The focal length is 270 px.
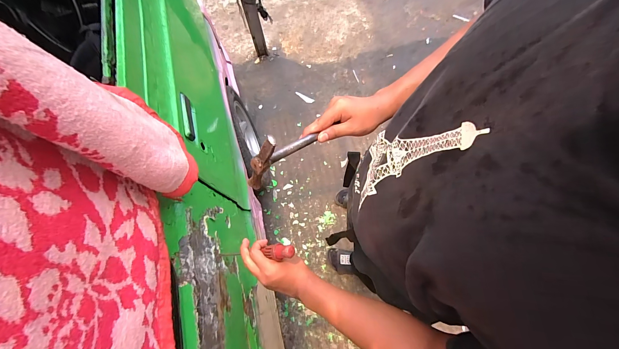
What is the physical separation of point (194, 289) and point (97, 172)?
0.24m

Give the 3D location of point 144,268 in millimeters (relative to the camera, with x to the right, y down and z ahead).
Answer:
(-216, 124, 348)

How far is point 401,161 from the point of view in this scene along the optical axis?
31.3 centimetres

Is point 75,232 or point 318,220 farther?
point 318,220

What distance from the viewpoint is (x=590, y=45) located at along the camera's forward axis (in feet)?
0.50

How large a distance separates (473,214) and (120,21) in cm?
65.2

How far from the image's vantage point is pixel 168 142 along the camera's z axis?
43.0cm

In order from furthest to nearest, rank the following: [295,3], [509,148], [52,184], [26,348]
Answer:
[295,3], [52,184], [26,348], [509,148]

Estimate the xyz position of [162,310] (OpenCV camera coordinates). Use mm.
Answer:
(-200, 186, 363)

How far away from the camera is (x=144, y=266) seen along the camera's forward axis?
349 millimetres

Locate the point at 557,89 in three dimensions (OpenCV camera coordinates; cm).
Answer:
(15.1, -5.2, 16.2)

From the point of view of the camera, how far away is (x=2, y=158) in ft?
0.81

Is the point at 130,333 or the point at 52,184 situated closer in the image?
the point at 52,184

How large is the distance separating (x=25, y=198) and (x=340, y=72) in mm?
1658

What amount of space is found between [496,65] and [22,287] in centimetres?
43.1

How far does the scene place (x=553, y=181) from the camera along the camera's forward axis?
15.7 cm

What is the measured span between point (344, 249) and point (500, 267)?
1165mm

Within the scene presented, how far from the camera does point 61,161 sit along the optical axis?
30.0 centimetres

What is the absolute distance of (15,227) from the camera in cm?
23.7

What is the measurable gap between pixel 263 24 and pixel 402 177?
188.7 centimetres

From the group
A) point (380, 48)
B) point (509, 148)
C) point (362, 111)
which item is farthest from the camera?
point (380, 48)

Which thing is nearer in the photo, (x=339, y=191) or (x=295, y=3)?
(x=339, y=191)

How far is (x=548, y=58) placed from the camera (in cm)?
17.0
